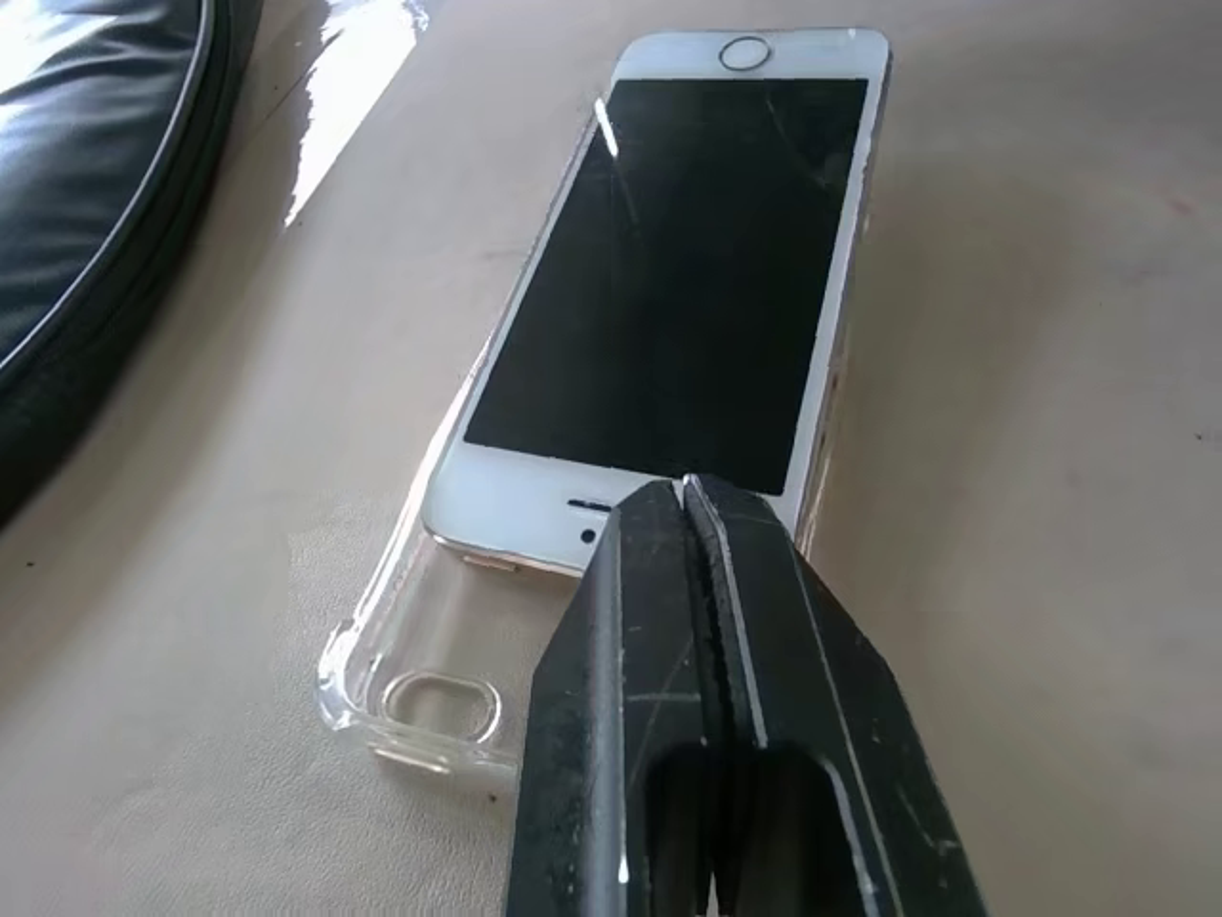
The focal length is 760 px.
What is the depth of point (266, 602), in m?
0.122
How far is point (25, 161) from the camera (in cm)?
17.4
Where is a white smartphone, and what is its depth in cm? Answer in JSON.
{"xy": [659, 348], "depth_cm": 12.6}
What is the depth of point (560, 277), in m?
0.140
